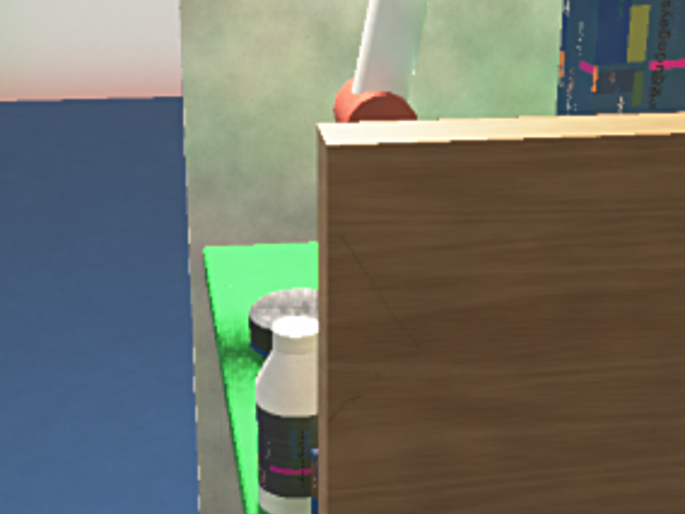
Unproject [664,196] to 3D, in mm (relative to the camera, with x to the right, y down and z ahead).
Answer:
(89, -17, 391)

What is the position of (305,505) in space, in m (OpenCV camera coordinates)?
(-0.024, 0.161, 0.913)

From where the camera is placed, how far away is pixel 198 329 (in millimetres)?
1517

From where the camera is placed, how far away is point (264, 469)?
0.914 metres

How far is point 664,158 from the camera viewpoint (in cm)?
38.7

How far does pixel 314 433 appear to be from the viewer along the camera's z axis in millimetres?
897

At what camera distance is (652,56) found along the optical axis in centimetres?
97.3

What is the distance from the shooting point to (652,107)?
0.987m

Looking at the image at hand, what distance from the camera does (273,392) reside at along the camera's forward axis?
34.99 inches

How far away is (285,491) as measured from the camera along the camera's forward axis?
90.9 centimetres

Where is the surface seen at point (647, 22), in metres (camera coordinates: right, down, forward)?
(0.207, -0.158, 0.962)

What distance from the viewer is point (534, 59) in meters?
1.464
